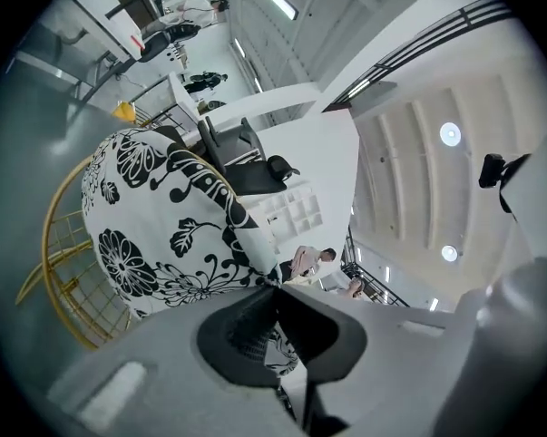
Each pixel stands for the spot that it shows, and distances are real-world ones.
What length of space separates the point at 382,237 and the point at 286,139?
670.1 centimetres

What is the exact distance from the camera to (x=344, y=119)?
2715mm

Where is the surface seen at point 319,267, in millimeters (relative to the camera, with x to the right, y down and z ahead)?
(1263, 1329, 3514)

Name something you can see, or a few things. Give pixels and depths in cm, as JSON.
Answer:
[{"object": "cushion", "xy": [162, 215], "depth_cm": 10.1}]

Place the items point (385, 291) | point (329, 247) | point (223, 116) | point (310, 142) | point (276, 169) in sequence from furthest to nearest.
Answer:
point (385, 291)
point (329, 247)
point (310, 142)
point (223, 116)
point (276, 169)

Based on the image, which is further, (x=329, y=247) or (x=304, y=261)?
(x=329, y=247)

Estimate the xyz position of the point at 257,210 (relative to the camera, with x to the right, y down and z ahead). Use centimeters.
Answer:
(-28.0, -13.3, 232.9)

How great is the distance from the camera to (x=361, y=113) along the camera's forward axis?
369.4 cm

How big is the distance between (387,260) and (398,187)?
3492mm

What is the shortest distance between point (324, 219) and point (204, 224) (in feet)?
10.65

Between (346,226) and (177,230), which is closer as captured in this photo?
(177,230)

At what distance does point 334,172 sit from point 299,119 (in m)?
1.43

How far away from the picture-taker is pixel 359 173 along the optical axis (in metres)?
6.08

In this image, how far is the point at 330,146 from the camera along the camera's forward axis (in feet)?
9.18

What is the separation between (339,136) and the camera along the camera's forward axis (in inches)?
109.57

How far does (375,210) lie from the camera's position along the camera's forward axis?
5.91 meters

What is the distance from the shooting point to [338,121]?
270.7 centimetres

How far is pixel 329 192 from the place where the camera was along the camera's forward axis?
2995mm
